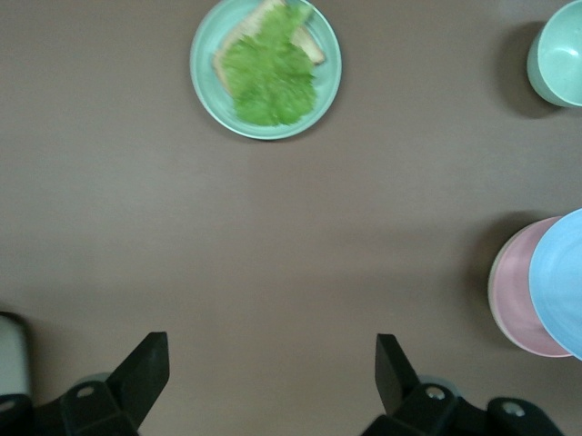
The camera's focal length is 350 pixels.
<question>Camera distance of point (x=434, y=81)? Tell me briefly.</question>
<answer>It's 49.6 centimetres away.</answer>
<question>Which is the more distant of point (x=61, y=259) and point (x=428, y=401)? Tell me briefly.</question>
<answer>Point (x=61, y=259) sits farther back.</answer>
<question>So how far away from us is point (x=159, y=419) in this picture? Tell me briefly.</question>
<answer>Looks like 51.8 centimetres.</answer>
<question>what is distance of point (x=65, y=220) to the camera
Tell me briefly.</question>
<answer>Close to 49.8 centimetres.</answer>
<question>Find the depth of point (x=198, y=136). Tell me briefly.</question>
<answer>Estimated at 49.5 centimetres.</answer>
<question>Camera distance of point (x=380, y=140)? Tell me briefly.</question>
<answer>Roughly 50.0 centimetres from the viewpoint.</answer>
